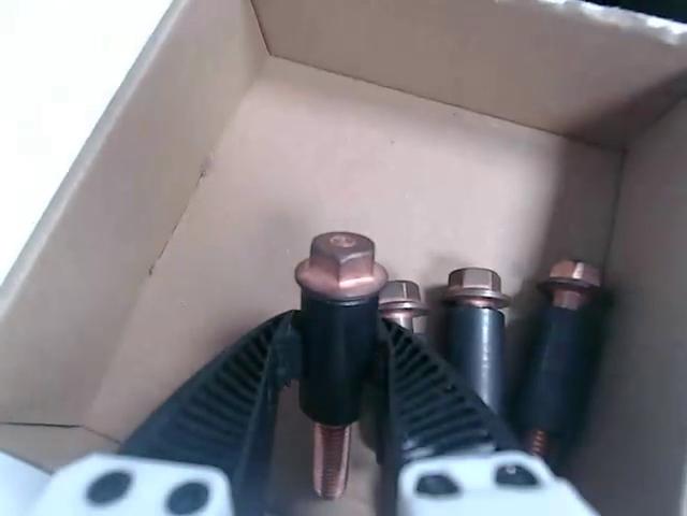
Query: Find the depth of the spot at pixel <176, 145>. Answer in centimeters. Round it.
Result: Roughly 17 cm.
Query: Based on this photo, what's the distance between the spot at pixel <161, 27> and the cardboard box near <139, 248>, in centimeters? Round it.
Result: Estimated: 7 cm.
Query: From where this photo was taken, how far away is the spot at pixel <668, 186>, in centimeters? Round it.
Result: The spot at pixel <668, 186> sits about 14 cm away.
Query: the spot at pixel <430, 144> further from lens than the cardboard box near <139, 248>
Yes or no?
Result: yes
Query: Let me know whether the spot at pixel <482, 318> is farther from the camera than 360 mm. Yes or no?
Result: no
